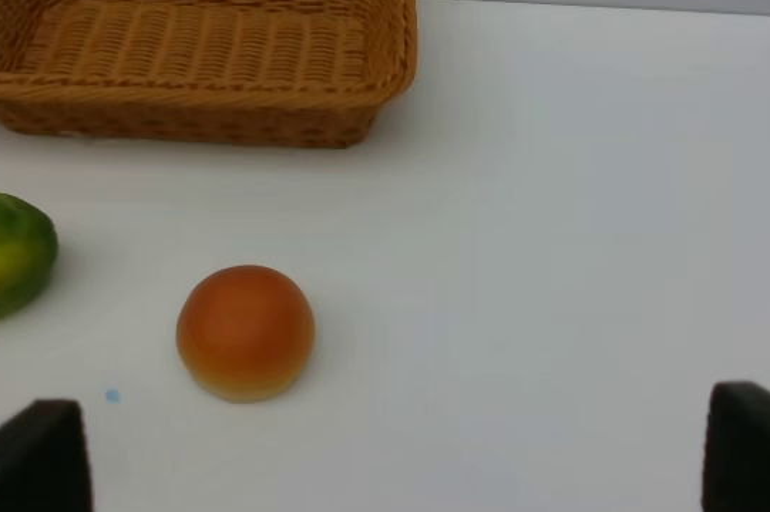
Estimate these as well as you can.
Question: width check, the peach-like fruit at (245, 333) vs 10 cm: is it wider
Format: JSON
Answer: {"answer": false}

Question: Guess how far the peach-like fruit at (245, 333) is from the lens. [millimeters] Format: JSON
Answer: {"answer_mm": 389}

